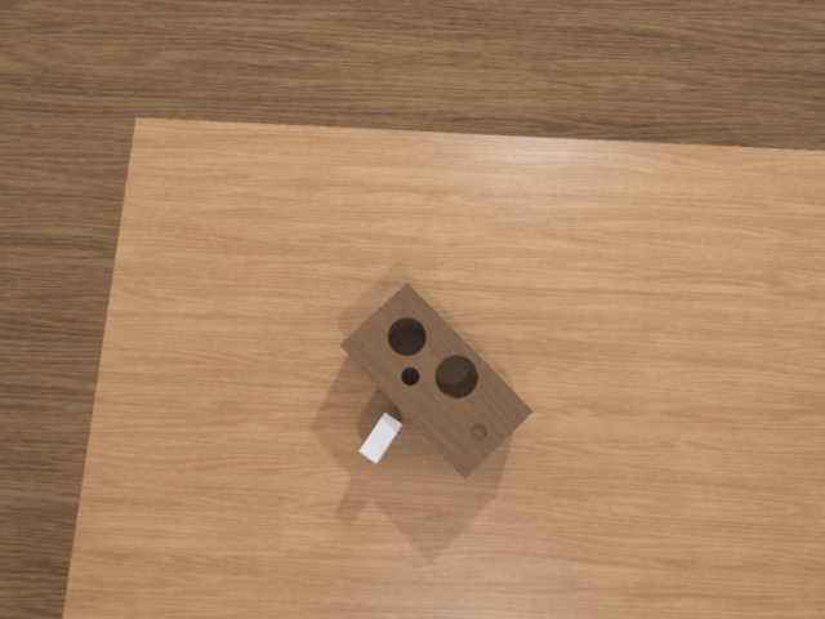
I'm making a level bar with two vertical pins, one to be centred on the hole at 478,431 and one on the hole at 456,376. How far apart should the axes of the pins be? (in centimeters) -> 4.7
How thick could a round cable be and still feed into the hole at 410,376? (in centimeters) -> 1.5
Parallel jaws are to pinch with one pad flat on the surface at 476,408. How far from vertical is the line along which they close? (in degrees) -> 0
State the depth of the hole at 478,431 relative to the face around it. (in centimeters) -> 0.3
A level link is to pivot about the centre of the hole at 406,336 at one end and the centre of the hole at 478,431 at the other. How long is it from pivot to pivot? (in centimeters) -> 9.6
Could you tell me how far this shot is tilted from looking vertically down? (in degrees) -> 11
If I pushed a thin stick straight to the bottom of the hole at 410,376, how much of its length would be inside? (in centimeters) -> 2.7
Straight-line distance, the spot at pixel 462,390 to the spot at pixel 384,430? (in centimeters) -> 7.5
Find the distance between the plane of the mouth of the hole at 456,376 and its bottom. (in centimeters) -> 2.7
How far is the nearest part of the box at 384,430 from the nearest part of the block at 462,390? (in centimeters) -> 0.7
